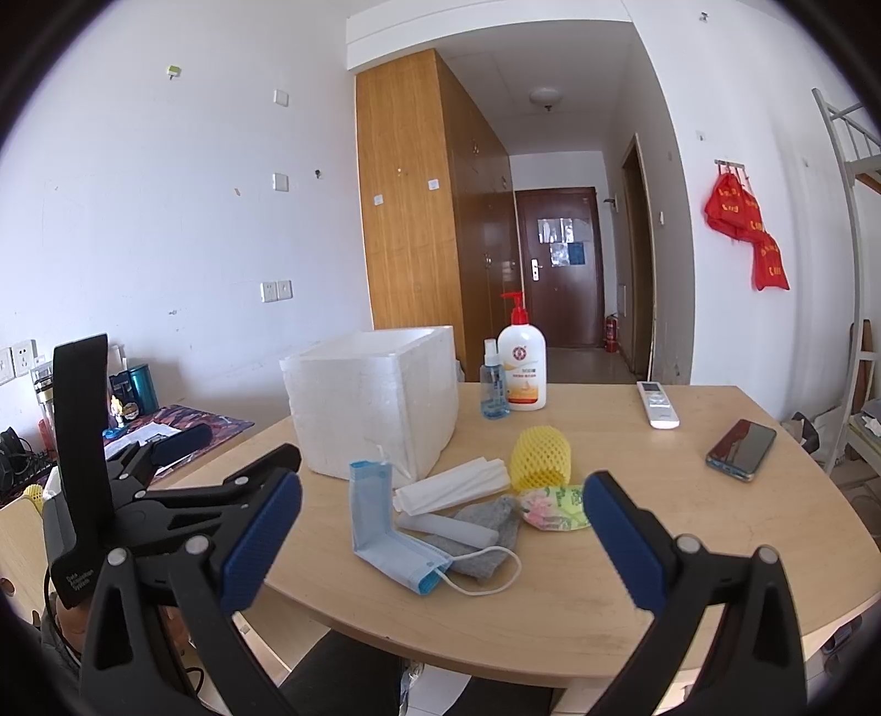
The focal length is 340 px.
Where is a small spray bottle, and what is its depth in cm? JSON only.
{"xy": [494, 389], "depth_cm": 54.0}
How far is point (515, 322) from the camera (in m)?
0.536
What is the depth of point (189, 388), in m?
0.951
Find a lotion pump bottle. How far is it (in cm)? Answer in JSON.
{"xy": [521, 364], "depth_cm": 54.1}
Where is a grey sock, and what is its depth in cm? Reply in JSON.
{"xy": [504, 517], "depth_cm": 28.8}
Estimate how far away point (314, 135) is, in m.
1.399
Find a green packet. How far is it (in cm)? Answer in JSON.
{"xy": [551, 507], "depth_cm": 29.5}
